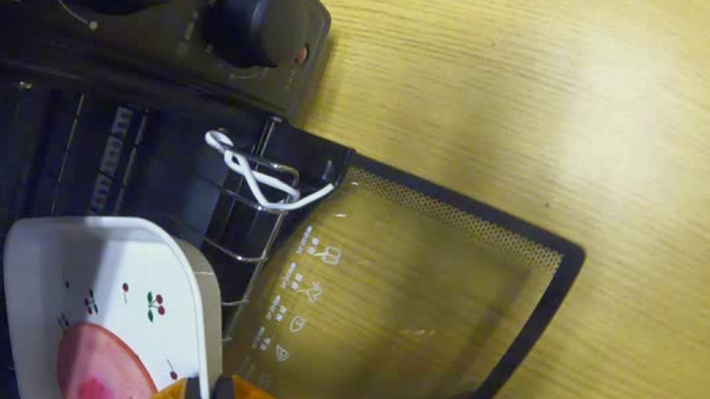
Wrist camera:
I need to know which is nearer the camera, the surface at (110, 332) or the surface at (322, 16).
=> That would be the surface at (110, 332).
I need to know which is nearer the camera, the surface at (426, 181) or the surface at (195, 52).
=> That would be the surface at (195, 52).
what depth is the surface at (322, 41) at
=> It's roughly 19.8 centimeters from the lens.
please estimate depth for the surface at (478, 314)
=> Roughly 19.9 centimeters from the viewpoint.
